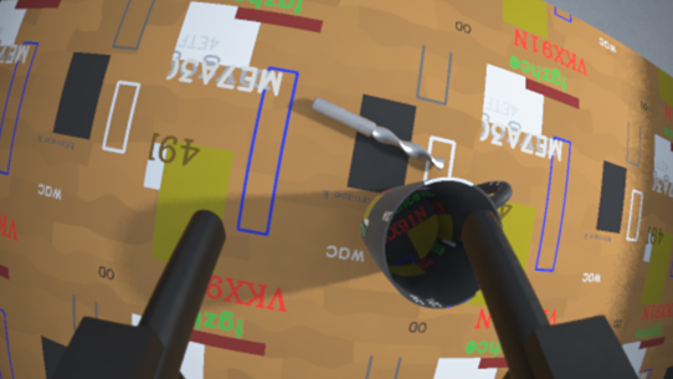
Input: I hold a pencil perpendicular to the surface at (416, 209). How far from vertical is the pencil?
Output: 0°.
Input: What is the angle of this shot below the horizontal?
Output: 84°.
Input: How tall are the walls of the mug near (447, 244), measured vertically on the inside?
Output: 9.5cm.
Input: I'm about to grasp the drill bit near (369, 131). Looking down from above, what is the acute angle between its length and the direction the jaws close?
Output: 24°.
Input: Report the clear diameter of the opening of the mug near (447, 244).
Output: 7.6cm.
